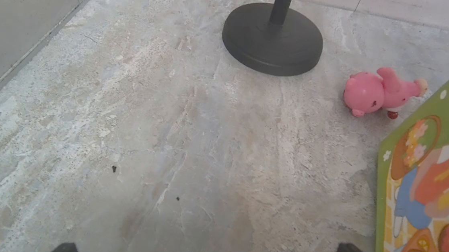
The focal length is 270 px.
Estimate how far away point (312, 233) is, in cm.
17.6
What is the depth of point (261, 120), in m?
0.232
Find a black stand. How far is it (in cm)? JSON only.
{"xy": [273, 39], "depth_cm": 28.6}
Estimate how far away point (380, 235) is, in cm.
17.0
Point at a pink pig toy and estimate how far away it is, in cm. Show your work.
Location: (372, 92)
Opposite edges: (344, 90), (423, 95)
Size in the image = √((423 - 344)² + (95 - 90)²) = 79 px
Real size ≈ 6.8 cm
Depth = focal length × real size / size in the image = 270 × 6.8 / 79 = 23.2 cm
